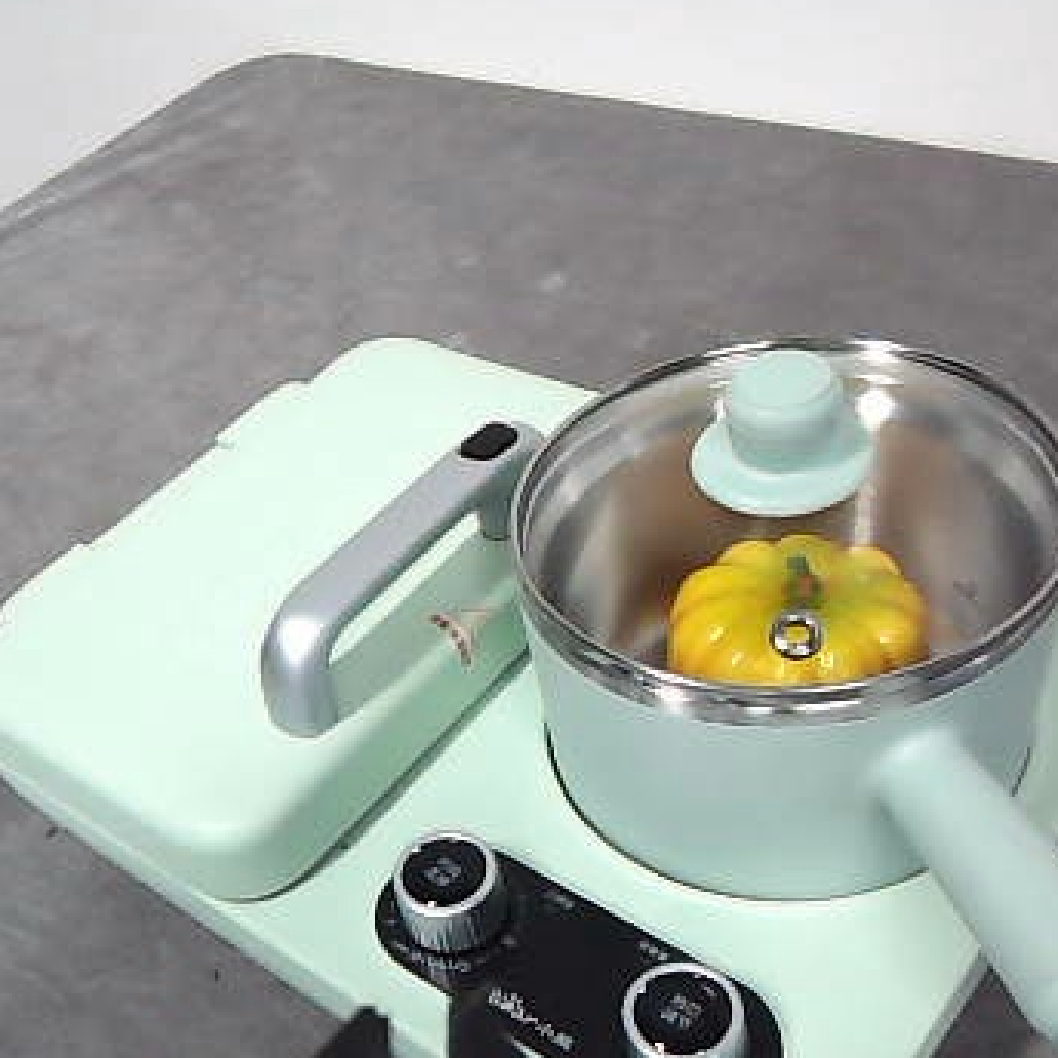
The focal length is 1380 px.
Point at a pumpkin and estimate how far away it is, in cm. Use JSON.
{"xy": [795, 613], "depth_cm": 38.4}
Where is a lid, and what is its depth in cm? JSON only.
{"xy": [875, 570], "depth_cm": 42.6}
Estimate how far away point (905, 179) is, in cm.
76.7
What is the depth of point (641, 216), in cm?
79.9
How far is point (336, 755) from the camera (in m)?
0.445
